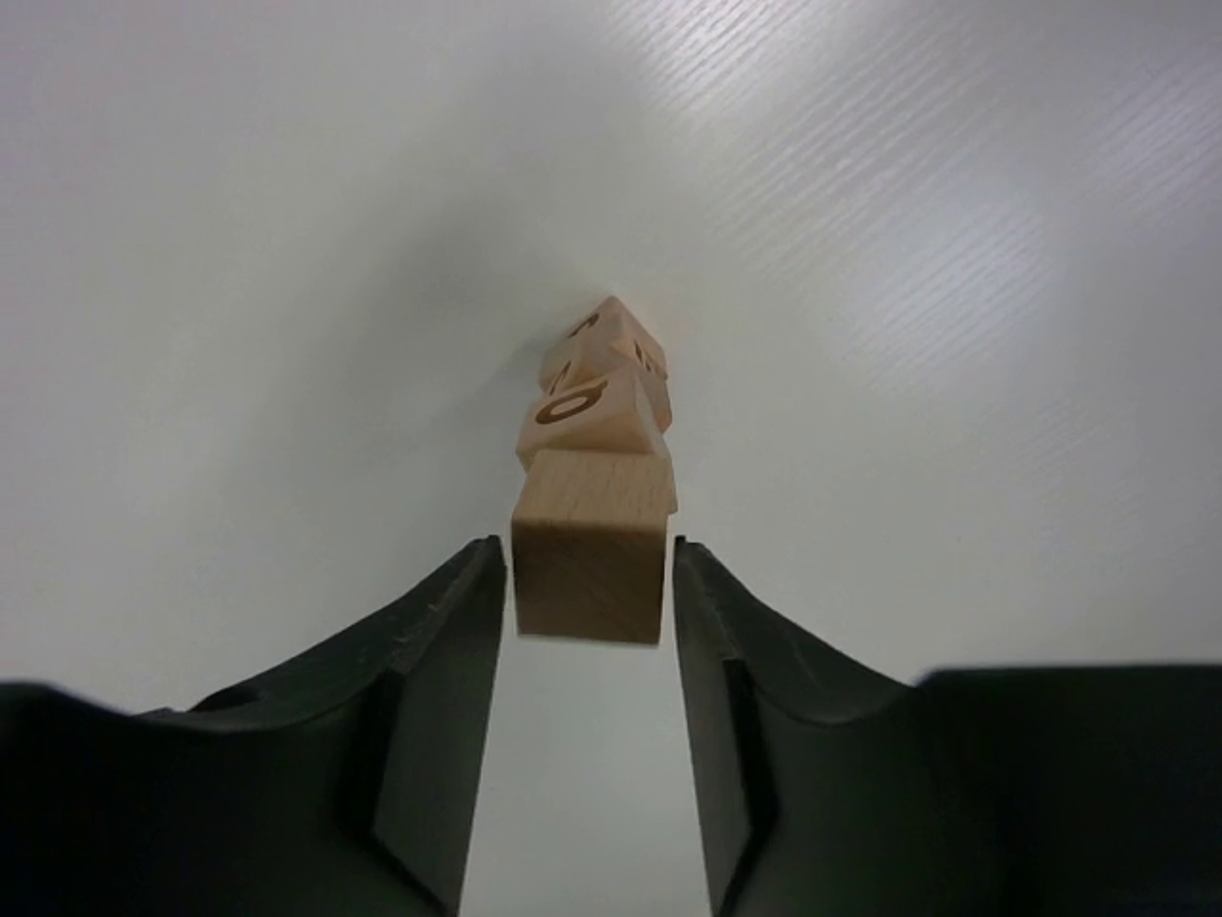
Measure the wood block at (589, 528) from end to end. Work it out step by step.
Actual span ≈ 3.9 cm
Edge pixels: (581, 636), (595, 454)
Span in pixels = √((595 − 581)² + (636 − 454)²) = 183 px
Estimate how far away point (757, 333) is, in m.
0.279
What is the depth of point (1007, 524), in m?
0.316
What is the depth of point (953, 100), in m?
0.244
